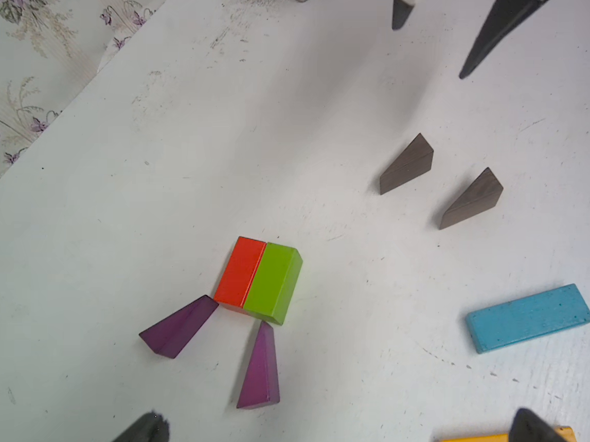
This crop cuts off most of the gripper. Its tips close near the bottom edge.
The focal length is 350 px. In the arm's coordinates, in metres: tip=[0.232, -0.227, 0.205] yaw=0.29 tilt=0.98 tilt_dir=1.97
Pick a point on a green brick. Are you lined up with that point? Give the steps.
Green brick: pixel (269, 295)
Where the gripper would land if lowered vertically: (378, 432)
Offset right in the picture ≈ -0.085 m
Offset up in the picture ≈ 0.096 m
Picture right, in the arm's axes = (cos(yaw), sin(yaw)) = (cos(0.29), sin(0.29)) = (0.958, 0.286)
Picture up, in the arm's axes = (-sin(yaw), cos(yaw)) = (-0.286, 0.958)
Move = offset right × picture right + offset up × picture up = -0.085 × (0.958, 0.286) + 0.096 × (-0.286, 0.958) = (-0.109, 0.068) m
New position = tip + move = (0.232, -0.227) + (-0.109, 0.068) = (0.123, -0.159) m
Distance to move = √((-0.109)² + 0.068²) = 0.128 m
Lined up (within 0.02 m)? 0.128 ≥ 0.02, so no
